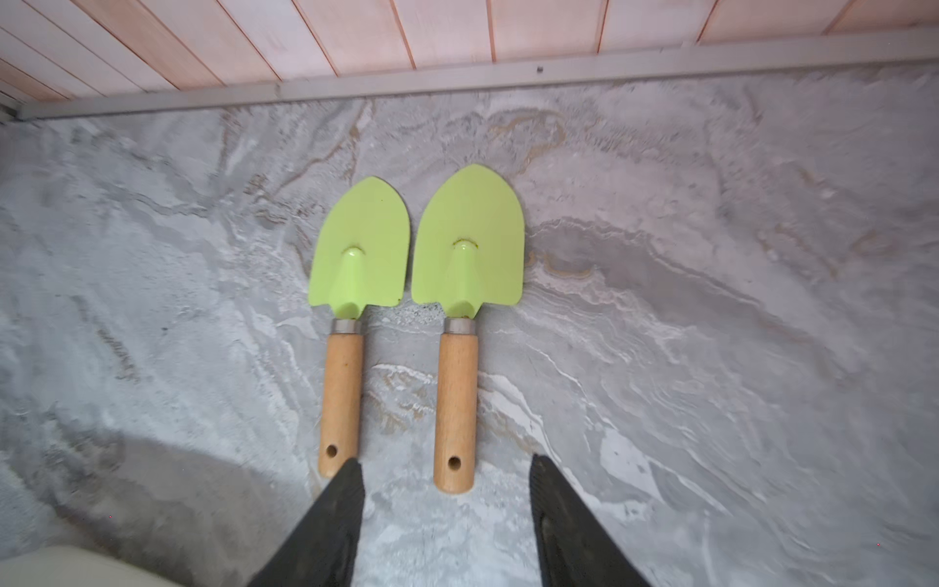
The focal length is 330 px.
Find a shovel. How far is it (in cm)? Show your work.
Location: (471, 231)
Endpoints: (453, 493), (474, 165)
Size in pixels = sqrt((474 - 453)**2 + (493 - 165)**2) = 329 px
Real size ~ 18.4 cm
Depth = focal length * real size / size in pixels = 330 * 18.4 / 329 = 18.5 cm
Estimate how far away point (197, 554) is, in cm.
22.5
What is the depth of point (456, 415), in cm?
17.5
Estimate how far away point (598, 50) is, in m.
0.239
